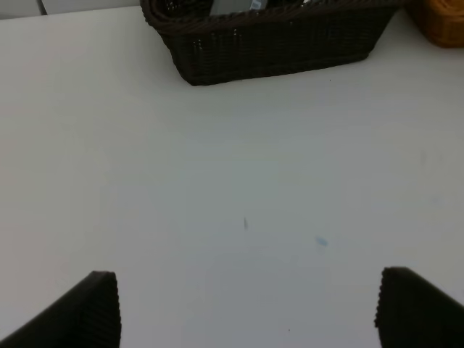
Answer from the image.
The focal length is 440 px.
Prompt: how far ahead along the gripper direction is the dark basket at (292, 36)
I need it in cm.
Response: 42.9

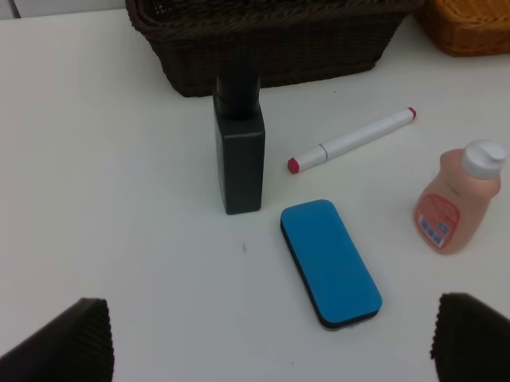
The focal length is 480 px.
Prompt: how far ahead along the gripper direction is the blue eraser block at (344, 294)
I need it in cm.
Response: 23.2

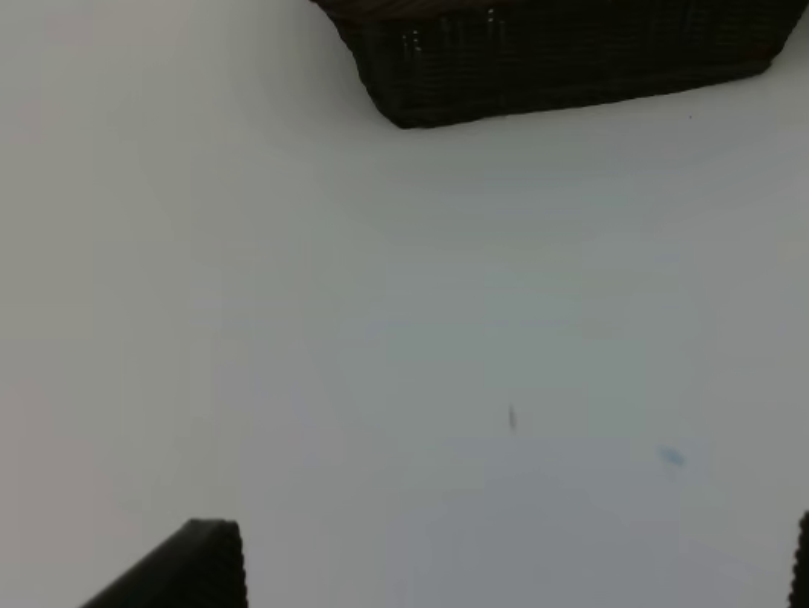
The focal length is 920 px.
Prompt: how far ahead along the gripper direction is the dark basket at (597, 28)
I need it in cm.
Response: 43.0

